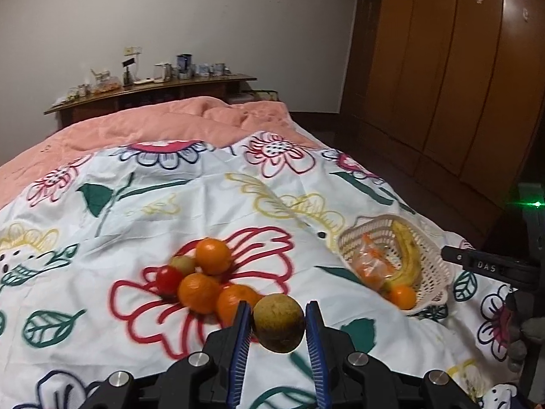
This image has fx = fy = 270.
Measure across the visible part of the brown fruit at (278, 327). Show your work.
Real size: about 2.8 cm
Edges: (278, 293), (278, 353)
Apparent size = 353 - 293 = 60 px
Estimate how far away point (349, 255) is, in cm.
37.4
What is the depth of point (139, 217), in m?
0.30
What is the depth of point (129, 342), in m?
0.18
